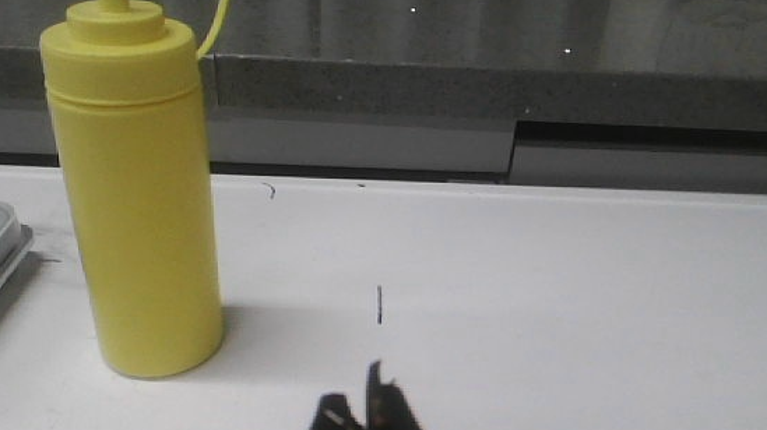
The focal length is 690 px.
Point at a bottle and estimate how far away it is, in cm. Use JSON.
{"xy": [141, 189], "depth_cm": 28.8}
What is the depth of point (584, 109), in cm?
50.1
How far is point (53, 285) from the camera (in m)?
0.41
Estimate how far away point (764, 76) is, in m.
0.49
